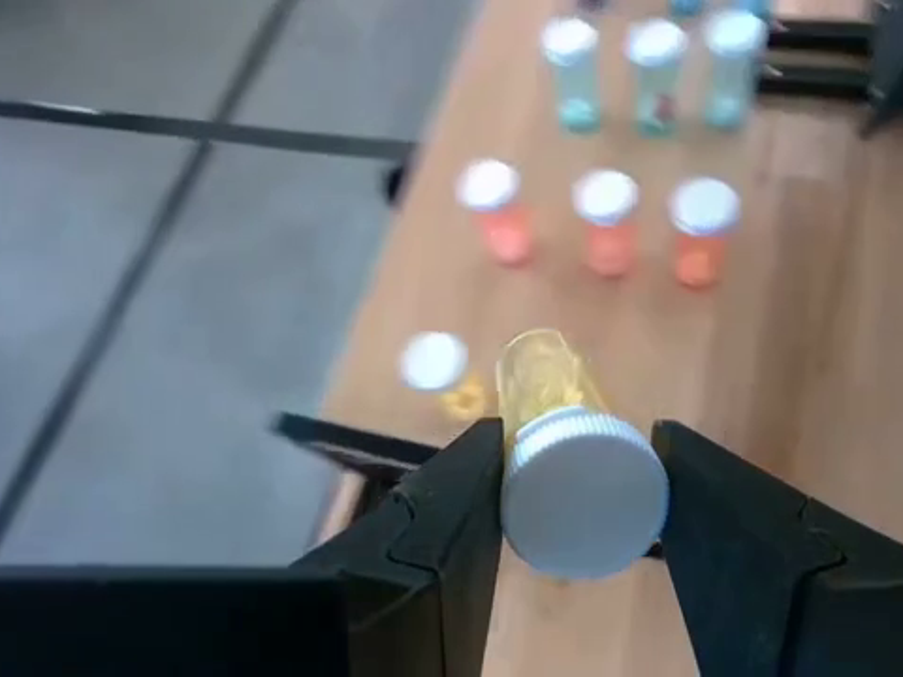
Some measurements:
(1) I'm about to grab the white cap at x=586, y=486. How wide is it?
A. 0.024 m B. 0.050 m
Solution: A. 0.024 m
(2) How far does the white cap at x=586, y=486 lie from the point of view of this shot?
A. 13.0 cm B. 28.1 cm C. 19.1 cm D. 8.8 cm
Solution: D. 8.8 cm
